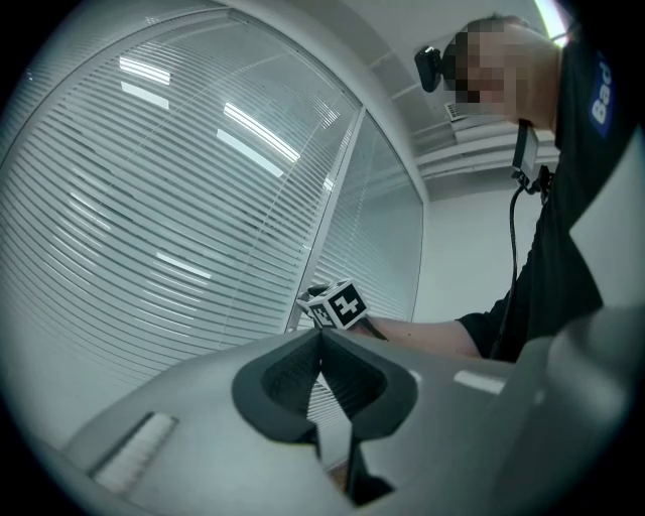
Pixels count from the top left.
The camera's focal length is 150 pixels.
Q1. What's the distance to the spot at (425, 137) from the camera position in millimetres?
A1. It's 1216 millimetres away.

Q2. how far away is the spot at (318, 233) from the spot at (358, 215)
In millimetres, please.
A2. Best guess: 241 millimetres.

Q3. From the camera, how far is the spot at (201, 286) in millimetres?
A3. The camera is 283 millimetres from the spot at (201, 286).

